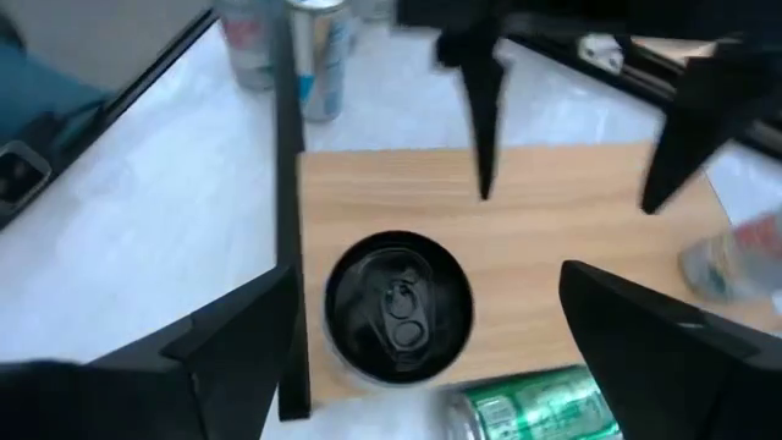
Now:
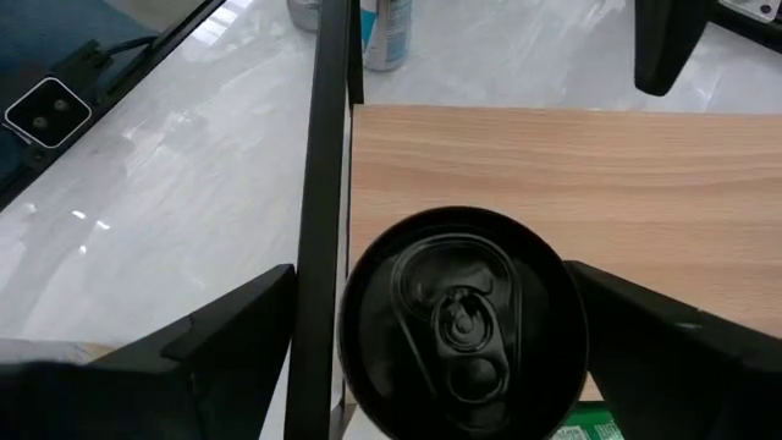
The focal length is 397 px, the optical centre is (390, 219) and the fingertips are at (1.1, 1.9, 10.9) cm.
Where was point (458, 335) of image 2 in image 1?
[396, 308]
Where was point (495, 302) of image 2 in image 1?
[418, 288]
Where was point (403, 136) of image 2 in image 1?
[345, 177]
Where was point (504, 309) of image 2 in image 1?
[424, 293]
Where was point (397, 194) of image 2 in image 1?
[344, 225]
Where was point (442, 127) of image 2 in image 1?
[377, 168]
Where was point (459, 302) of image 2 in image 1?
[397, 289]
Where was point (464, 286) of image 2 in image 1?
[400, 279]
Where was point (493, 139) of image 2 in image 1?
[418, 175]
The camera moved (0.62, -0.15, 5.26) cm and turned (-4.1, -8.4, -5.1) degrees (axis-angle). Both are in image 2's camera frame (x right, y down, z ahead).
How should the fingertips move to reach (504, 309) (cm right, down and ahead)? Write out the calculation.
Same point in image 1: (424, 293)
Lens distortion: small
With the camera's turn undone = (424, 293) rotated by (4.1, 8.4, 5.1) degrees = (477, 271)
Shift in y = 271 - 309 = -38 px
Pixels from centre = 271 - 219 = 52 px
Depth = (focal length · move down - pixels from centre · move ahead) / shift = (397 · (-0.15) - 52 · 5.26) / (-38) = (-59.55 - 273.52) / (-38) = -333.07 / (-38) = 8.8 cm
Right of the camera = (x - centre x) · depth / focal length = (504 - 390) · 8.8 / 397 = 2.5 cm
Down from the camera = (y - centre y) · depth / focal length = (309 - 219) · 8.8 / 397 = 2.0 cm
Offset = (right, down, depth) - fingertips = (2.5, 2.0, 8.8) - (1.1, 1.9, 10.9) = (1.4, 0.1, -2.1) cm
If I closed now, would that point be between the fingertips? yes
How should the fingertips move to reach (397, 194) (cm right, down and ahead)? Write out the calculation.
Same point in image 1: (344, 225)
Lens distortion: small
With the camera's turn undone = (344, 225) rotated by (4.1, 8.4, 5.1) degrees = (403, 195)
Shift in x = 403 - 397 = 6 px, too small to triangulate
Estimated depth ≈ 26.4 cm
Right of the camera = (x - centre x) · depth / focal length = (397 - 390) · 26.4 / 397 = 0.5 cm
Down from the camera = (y - centre y) · depth / focal length = (194 - 219) · 26.4 / 397 = -1.7 cm
Offset = (right, down, depth) - fingertips = (0.5, -1.7, 26.4) - (1.1, 1.9, 10.9) = (-0.6, -3.6, 15.5) cm
If I closed now, would that point be between the fingertips? no
